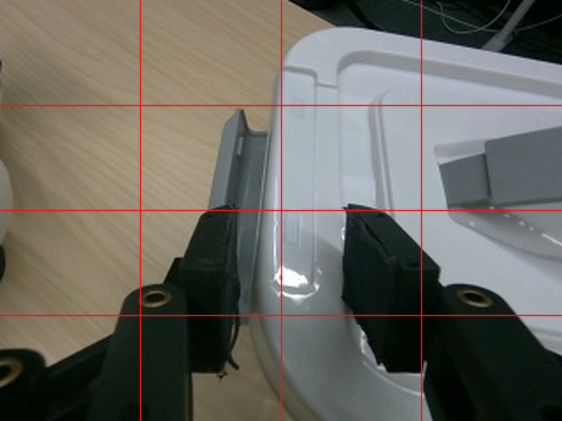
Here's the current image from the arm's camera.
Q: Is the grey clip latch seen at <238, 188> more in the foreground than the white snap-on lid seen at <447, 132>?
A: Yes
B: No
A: A
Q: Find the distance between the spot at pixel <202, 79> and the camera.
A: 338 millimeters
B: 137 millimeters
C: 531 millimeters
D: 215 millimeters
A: A
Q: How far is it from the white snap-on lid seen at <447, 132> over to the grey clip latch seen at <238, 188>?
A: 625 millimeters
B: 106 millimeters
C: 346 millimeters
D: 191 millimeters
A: B
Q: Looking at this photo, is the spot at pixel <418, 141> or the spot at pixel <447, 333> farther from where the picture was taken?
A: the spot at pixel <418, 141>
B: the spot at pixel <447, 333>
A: A
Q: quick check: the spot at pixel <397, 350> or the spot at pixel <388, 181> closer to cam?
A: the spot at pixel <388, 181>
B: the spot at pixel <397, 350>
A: B
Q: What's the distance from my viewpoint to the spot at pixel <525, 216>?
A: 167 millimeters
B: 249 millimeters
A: A
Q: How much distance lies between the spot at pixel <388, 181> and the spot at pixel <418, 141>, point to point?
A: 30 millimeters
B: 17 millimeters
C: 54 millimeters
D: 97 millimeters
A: A
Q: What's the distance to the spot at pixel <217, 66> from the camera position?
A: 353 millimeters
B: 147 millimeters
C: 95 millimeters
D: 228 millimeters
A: A
